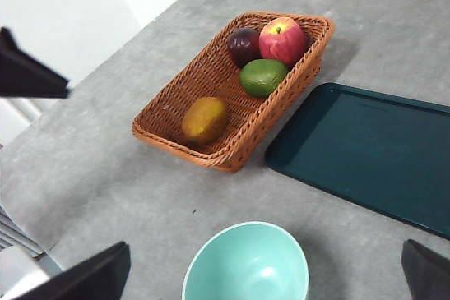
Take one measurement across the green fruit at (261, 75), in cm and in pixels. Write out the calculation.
Actual size ≈ 6.3 cm
Edge pixels: (246, 91), (277, 60)
Size in pixels = √((277 - 246)² + (91 - 60)²) = 44 px
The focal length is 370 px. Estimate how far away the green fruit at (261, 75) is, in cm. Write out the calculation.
Distance = focal length · actual size / size in pixels = 370 · 6.3 / 44 = 53.0 cm
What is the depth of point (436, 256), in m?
0.11
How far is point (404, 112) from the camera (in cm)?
46.5
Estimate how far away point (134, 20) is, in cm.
147.2
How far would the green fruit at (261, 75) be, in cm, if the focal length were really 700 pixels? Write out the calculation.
Distance = focal length · actual size / size in pixels = 700 · 6.3 / 44 = 100.2 cm
